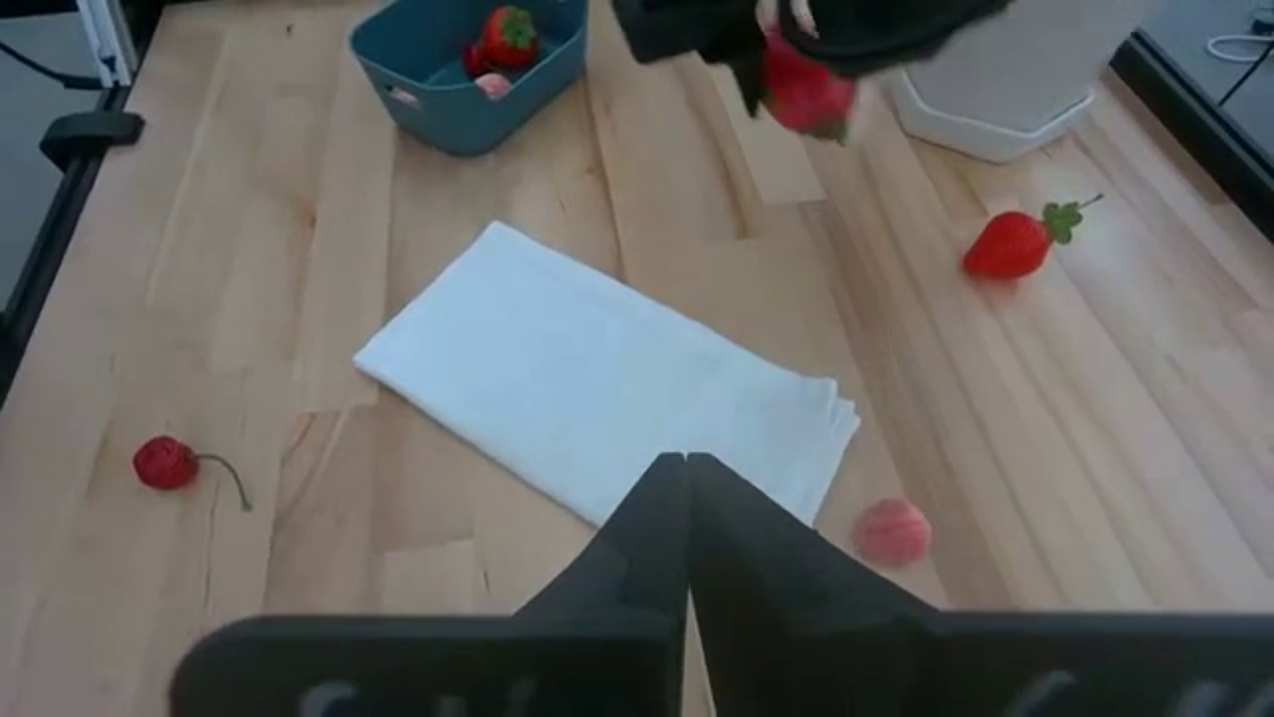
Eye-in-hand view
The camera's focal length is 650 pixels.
gripper aperture needed for the pinkish ball?
[a] 1.3 inches
[b] 0.6 inches
Answer: a
